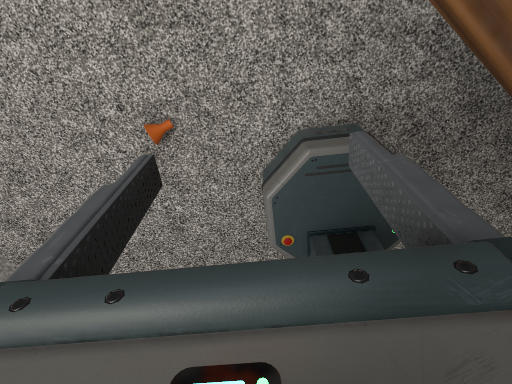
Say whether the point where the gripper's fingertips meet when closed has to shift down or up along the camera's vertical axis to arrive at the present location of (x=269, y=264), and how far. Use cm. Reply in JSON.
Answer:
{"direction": "down", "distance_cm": 4.0}

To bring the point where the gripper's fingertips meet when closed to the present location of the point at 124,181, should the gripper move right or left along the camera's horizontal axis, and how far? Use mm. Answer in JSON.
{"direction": "left", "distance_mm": 69}

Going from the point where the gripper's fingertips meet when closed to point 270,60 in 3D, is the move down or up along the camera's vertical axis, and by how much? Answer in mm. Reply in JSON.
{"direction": "up", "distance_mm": 459}

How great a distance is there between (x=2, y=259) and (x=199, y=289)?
198.4cm

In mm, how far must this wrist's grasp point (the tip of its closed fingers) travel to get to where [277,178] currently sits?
876

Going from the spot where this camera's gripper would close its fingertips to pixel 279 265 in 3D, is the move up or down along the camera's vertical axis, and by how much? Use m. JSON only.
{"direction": "down", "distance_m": 0.040}

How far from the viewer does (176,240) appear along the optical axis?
4.922ft

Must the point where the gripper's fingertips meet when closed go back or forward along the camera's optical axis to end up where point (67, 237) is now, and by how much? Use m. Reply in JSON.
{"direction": "back", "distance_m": 0.086}

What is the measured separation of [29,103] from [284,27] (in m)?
1.017

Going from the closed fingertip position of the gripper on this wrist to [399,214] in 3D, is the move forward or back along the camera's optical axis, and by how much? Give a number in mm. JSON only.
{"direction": "back", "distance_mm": 75}

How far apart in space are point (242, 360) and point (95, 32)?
4.303 ft

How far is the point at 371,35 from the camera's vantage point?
1083mm

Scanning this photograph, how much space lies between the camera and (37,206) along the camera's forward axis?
1413 millimetres

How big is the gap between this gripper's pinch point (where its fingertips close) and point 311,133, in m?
0.982

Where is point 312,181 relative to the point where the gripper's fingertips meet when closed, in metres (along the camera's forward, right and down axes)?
(0.854, 0.198, -0.015)

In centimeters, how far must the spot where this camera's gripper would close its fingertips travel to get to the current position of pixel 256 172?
112.4

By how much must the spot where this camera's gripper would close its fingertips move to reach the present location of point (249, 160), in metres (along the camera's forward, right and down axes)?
(1.097, -0.025, -0.112)

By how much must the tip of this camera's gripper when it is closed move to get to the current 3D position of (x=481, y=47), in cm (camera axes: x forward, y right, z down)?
(19.4, 29.7, -16.7)

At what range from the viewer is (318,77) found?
1.148 meters

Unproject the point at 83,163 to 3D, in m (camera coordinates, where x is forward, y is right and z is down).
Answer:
(1.313, -0.739, -0.122)
